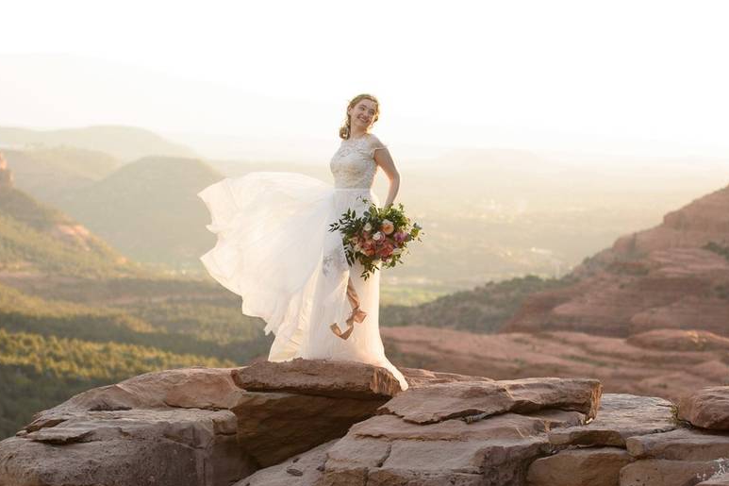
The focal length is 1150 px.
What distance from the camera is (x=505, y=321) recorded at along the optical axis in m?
57.6

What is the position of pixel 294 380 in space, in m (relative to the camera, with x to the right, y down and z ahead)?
(-0.88, 1.74, 14.49)

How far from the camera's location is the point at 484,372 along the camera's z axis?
127 ft

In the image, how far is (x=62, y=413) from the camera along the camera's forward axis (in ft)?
50.2

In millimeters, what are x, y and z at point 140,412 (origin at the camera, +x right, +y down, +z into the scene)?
(-3051, 2308, 15554)

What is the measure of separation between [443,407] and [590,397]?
2079 mm

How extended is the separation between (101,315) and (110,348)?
1510 cm

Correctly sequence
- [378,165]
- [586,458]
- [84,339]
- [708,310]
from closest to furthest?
[586,458] → [378,165] → [708,310] → [84,339]

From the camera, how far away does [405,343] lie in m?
44.2

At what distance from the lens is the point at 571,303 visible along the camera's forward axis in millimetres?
52298

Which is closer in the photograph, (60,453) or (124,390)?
(60,453)

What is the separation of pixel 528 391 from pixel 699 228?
47.9 meters

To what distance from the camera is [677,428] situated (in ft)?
41.8

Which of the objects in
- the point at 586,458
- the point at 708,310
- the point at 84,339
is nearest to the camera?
the point at 586,458

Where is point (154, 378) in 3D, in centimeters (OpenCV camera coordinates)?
(-308, 199, 1674)

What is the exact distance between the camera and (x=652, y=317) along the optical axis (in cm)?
4790

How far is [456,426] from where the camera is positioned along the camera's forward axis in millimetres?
13018

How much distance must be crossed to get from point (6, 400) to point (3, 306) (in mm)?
22435

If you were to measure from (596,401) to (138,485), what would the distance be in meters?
5.79

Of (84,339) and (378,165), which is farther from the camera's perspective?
(84,339)

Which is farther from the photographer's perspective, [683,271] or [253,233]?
[683,271]

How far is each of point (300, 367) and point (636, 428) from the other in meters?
4.19

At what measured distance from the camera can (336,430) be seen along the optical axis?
14.9 meters
